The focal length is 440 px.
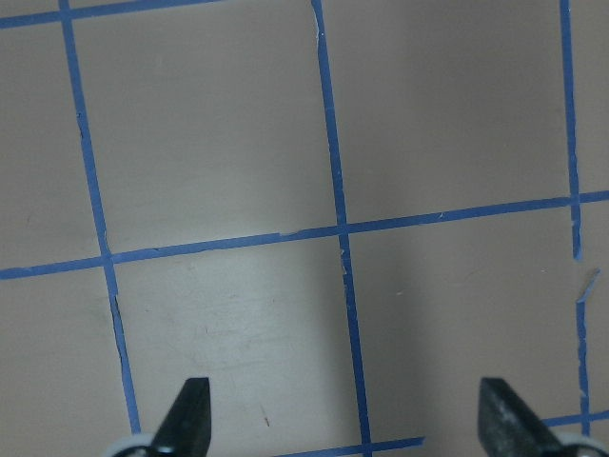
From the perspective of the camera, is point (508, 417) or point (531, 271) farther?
point (531, 271)

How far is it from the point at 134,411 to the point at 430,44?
48.7 centimetres

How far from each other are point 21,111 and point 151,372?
29.3 cm

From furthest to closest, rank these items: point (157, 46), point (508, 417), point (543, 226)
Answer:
point (543, 226), point (157, 46), point (508, 417)

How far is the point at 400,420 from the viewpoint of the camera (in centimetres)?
47.7

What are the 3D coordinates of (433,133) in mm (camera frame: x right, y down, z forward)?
(126, -95, 445)

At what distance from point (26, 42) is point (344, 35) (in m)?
0.310

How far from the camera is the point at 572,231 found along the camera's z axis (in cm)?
46.0

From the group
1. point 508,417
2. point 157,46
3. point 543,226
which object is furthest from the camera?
point 543,226

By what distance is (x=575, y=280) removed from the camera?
466 millimetres

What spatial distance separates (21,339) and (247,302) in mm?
238

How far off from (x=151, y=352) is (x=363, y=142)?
310 mm

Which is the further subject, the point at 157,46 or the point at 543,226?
the point at 543,226

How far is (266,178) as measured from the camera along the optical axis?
445 mm

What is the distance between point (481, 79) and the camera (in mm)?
441

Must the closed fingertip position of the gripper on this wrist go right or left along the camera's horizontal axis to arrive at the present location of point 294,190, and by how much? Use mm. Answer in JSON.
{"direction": "left", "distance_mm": 26}

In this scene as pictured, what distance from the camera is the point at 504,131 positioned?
17.59 inches

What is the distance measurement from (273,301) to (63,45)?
0.326 meters

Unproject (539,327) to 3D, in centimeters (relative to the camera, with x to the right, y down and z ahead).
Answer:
(24.6, 10.7, 47.0)

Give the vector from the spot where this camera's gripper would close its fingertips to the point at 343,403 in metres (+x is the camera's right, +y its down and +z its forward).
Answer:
(0.026, 0.130, 0.313)

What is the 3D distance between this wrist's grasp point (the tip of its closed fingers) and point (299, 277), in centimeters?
29.8

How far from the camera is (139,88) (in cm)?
43.2

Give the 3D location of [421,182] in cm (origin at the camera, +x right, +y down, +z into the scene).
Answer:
(11.5, -4.6, 45.0)

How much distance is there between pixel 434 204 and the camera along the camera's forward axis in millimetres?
453

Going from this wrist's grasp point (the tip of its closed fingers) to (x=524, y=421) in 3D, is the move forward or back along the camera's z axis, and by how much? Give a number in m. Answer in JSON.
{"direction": "back", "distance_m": 0.044}

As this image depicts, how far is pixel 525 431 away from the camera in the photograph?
4.46 inches

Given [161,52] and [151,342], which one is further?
[151,342]
